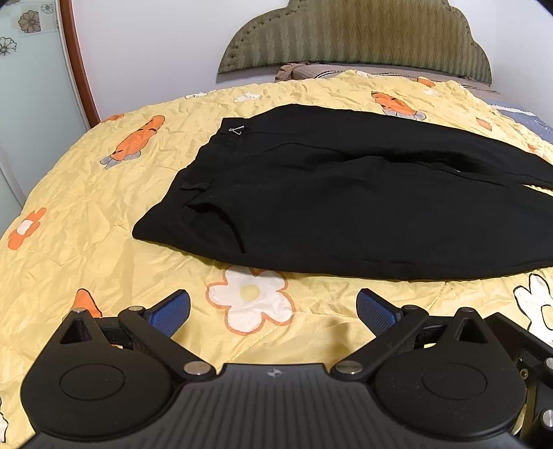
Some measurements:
camera-to-spot at column 383, row 360 minus camera-to-spot at column 205, row 426? (Unit: inches) Leave out the unit.
0.9
How far from the camera would you say the spot at column 411, row 130 is? (Unit: inches) Leave out the unit.
14.3
Estimate how far from the lens the spot at column 364, row 278 is. (Unit: inches) Leave out the unit.
7.9
